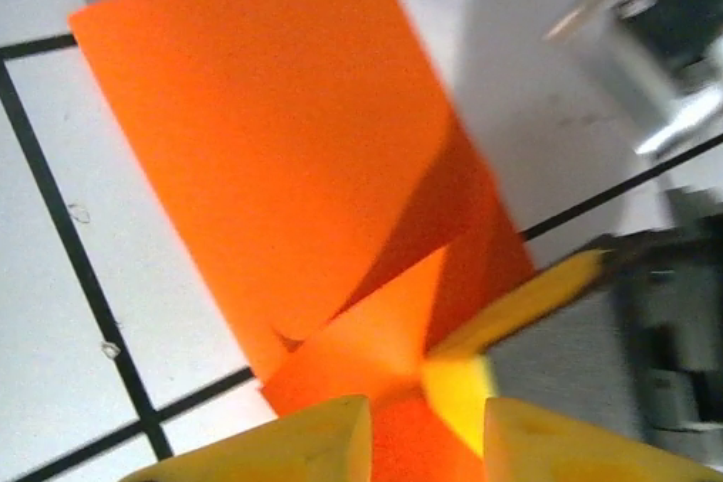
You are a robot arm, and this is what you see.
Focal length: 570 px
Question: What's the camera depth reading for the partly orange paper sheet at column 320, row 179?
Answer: 169 mm.

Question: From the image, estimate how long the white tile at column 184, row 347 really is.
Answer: 95 mm.

